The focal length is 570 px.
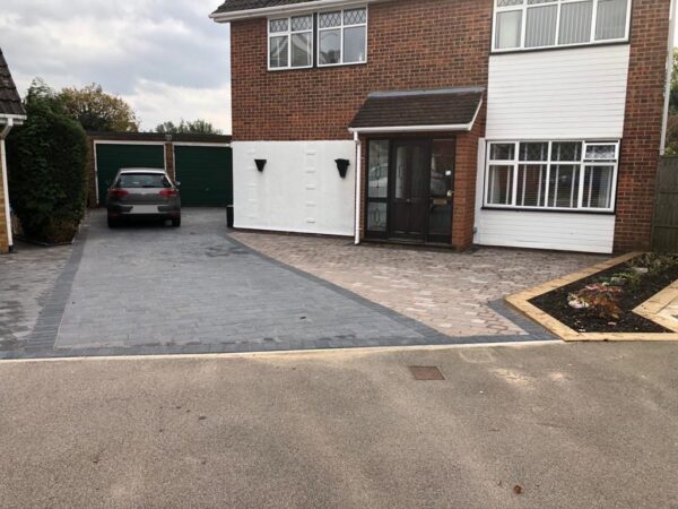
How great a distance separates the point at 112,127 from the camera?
40.7 m

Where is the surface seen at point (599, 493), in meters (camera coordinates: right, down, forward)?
(1.38, 1.27, 3.01)

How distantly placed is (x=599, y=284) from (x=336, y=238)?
7184mm

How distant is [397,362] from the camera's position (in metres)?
5.02

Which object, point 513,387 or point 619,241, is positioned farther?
point 619,241

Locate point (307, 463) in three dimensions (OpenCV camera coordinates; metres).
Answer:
(-0.18, 1.21, 3.29)

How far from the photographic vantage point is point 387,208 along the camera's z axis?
12438 millimetres

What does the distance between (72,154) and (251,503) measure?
11409mm

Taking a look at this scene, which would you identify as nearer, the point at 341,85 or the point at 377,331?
the point at 377,331

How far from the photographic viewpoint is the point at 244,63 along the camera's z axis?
14258 mm

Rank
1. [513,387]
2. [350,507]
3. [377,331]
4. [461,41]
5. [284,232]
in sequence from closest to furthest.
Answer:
1. [350,507]
2. [513,387]
3. [377,331]
4. [461,41]
5. [284,232]

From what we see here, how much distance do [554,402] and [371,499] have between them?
1911 mm

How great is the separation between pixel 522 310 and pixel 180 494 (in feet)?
15.9

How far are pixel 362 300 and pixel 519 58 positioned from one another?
6982mm

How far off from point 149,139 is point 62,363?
715 inches

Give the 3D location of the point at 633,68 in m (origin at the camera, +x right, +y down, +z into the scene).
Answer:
(5.47, -3.46, 10.53)

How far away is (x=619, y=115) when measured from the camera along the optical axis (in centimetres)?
1073

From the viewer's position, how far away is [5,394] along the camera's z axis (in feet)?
13.9

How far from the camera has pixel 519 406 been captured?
4.11 meters

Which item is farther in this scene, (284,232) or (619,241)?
(284,232)

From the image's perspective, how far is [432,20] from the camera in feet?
39.7

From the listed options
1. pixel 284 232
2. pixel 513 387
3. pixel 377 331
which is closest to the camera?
pixel 513 387

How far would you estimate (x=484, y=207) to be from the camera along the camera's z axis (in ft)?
39.9
